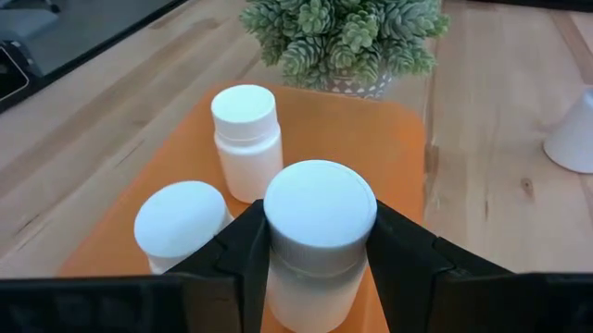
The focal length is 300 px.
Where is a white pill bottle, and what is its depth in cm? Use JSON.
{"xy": [319, 242], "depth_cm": 8.5}
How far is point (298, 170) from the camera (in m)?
0.105
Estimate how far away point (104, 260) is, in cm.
18.3
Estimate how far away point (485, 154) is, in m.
0.237
